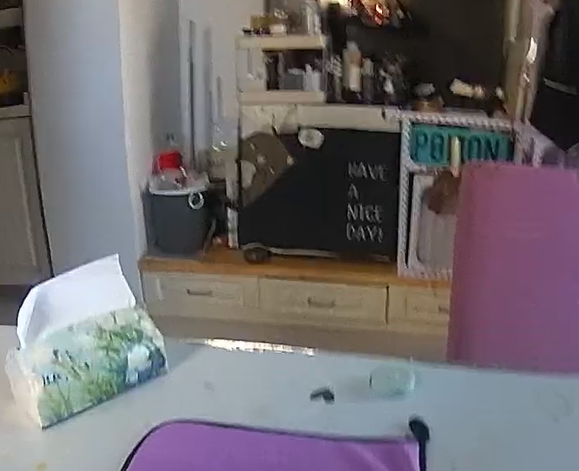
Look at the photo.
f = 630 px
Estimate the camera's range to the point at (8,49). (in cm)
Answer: Its depth is about 245.3 centimeters.
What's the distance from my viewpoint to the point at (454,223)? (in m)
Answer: It's roughly 2.177 meters from the lens.
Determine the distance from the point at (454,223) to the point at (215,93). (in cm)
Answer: Best guess: 122.1 centimeters.
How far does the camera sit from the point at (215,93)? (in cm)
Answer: Maybe 274.1 centimeters.
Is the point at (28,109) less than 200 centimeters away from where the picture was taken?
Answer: Nope.
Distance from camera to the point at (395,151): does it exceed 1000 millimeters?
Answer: Yep.
